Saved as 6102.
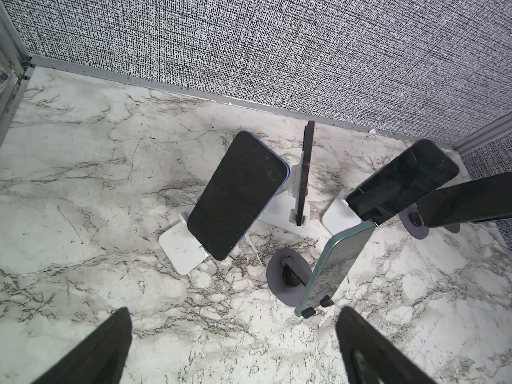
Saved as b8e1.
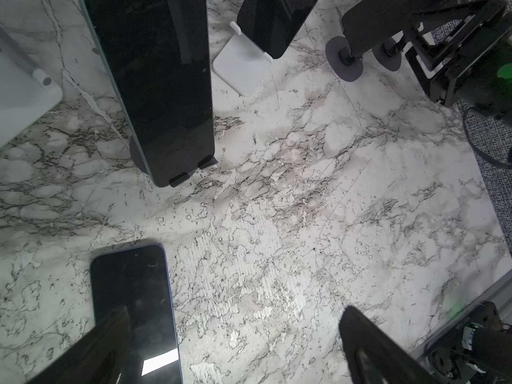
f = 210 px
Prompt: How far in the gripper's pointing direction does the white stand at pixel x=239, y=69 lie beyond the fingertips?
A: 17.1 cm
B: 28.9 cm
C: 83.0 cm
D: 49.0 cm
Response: B: 28.9 cm

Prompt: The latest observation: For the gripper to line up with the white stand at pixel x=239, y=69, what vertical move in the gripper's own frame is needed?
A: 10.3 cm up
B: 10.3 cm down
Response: A: 10.3 cm up

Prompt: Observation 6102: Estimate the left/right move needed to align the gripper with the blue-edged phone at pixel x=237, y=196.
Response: 0.9 cm right

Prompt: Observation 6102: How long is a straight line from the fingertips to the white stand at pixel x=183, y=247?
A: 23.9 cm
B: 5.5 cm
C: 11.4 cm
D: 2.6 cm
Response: A: 23.9 cm

